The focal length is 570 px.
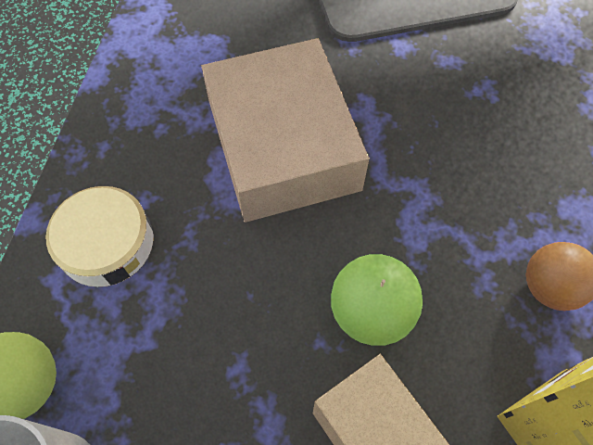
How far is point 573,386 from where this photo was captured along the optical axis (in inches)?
12.80

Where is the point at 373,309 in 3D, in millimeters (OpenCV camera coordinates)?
(58, 64, 422)

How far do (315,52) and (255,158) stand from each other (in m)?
0.13

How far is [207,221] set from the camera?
20.65 inches

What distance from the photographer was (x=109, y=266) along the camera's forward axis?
0.47 metres

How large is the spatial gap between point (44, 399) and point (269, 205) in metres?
0.24

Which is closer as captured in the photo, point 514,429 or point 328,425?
point 328,425

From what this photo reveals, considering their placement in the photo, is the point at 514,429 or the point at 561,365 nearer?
the point at 514,429

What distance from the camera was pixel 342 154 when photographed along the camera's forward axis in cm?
48.7

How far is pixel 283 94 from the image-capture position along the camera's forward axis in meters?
0.52

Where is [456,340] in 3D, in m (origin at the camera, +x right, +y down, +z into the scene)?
(0.134, 0.099, 0.476)

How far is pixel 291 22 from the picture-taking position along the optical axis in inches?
24.86

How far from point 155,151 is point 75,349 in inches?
7.89

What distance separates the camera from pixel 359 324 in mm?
428

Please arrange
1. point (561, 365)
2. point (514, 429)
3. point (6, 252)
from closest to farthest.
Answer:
point (514, 429)
point (561, 365)
point (6, 252)

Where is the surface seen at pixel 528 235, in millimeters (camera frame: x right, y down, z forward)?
(212, 12, 518)

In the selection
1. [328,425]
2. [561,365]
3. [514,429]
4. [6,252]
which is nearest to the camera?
[328,425]

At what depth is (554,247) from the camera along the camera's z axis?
0.46 meters

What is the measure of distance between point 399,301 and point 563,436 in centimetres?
13.6

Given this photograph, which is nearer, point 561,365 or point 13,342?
point 13,342

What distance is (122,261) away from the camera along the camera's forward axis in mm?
472

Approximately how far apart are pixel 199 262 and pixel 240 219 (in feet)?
0.18

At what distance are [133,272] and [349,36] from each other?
33.5 cm
